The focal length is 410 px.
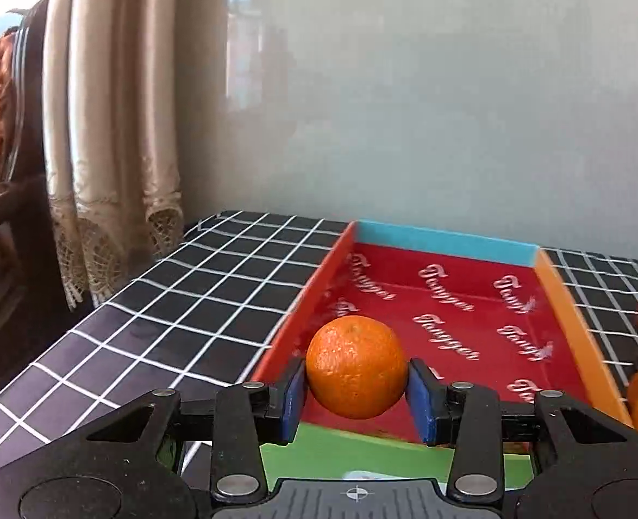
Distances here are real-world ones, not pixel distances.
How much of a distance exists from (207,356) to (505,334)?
225 millimetres

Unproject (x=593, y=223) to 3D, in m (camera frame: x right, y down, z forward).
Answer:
(0.382, -0.054, 0.474)

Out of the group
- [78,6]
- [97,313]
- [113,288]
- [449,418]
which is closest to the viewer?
[449,418]

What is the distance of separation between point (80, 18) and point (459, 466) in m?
0.60

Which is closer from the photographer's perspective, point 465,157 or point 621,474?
point 621,474

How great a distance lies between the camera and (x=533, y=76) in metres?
0.43

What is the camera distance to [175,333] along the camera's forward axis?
0.29 meters

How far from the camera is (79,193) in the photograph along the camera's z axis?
1.602 ft

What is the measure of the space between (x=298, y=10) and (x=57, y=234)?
46.9cm

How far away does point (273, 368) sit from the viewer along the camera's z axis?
0.611 feet

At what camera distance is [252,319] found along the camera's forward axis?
315mm

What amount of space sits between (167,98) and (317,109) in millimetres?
217

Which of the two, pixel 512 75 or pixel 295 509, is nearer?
pixel 295 509

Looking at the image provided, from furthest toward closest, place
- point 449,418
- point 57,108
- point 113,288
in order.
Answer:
1. point 113,288
2. point 57,108
3. point 449,418

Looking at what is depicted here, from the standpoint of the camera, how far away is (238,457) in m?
0.07

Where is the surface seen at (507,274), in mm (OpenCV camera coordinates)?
(166, 13, 331)

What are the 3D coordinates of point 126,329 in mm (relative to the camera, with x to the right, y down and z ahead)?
(-153, 54, 293)

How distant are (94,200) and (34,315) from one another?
0.26m

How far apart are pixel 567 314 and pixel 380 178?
0.36 m

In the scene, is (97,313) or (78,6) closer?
(97,313)

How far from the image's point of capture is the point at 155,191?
1.836 feet

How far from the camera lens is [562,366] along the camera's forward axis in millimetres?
220

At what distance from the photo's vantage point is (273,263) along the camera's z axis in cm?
41.2
